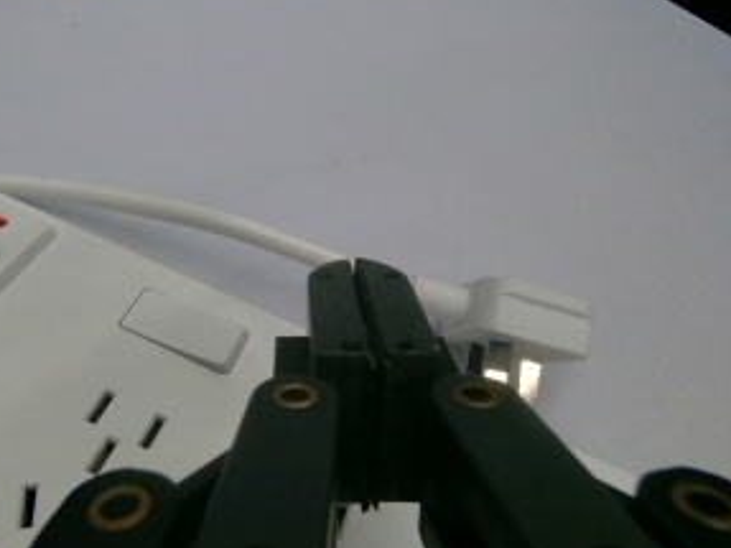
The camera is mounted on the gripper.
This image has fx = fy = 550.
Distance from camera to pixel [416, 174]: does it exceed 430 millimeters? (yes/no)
No

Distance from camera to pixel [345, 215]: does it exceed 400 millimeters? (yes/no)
No

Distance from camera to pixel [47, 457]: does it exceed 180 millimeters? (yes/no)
No

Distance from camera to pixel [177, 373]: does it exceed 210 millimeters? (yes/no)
No

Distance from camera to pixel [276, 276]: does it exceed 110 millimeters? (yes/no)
Yes

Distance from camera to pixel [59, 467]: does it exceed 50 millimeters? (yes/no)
Yes

